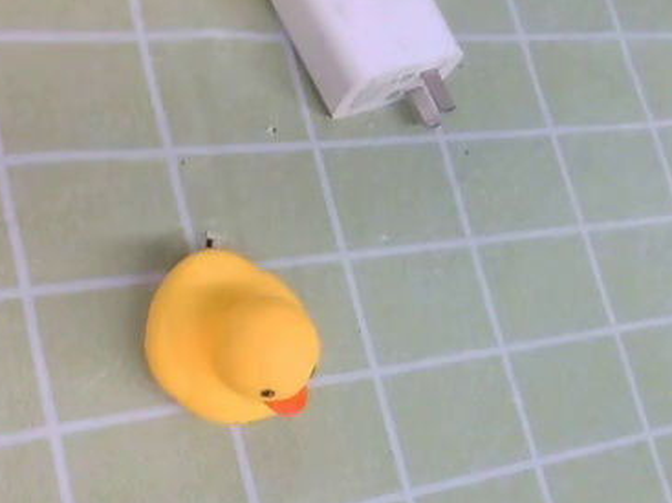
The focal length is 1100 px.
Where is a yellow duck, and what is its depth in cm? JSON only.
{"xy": [233, 344], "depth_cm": 29.3}
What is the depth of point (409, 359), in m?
0.35
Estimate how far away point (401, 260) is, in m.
0.36
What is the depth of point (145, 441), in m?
0.31
